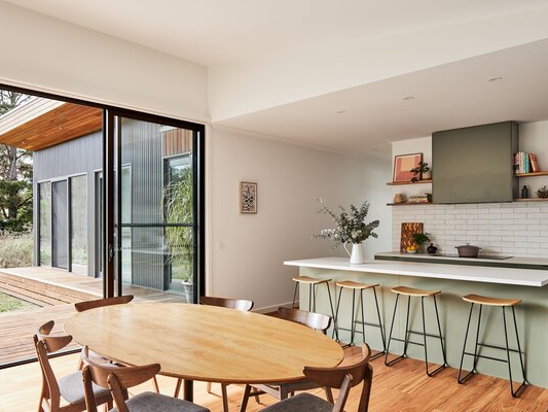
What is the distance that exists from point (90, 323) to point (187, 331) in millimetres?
629

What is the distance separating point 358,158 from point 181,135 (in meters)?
3.96

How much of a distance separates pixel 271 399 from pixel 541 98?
12.8ft

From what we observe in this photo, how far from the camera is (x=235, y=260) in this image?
584 centimetres

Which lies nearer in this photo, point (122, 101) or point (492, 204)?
point (122, 101)

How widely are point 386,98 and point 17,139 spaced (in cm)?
527

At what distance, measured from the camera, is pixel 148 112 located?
15.9 feet

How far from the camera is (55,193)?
24.6 ft

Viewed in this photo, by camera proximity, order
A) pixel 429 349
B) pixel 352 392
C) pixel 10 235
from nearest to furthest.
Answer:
pixel 352 392 → pixel 429 349 → pixel 10 235

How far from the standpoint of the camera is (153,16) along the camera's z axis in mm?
3833

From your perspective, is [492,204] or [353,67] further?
[492,204]

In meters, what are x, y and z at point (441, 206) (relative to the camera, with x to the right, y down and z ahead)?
(2.47, 0.01, 6.44)

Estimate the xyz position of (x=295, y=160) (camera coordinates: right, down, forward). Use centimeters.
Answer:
(34, -72, 681)

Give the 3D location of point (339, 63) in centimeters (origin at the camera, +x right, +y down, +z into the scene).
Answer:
(62, -134, 409)

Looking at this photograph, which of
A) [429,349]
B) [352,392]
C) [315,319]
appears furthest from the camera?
[429,349]

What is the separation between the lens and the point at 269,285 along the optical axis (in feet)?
20.8

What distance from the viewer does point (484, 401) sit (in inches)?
130

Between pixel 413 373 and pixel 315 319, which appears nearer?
pixel 315 319

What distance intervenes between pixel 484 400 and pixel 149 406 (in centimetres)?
256

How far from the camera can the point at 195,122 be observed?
17.5ft

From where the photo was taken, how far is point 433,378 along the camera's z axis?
377cm

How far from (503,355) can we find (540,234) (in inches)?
98.2

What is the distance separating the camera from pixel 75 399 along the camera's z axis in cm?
219
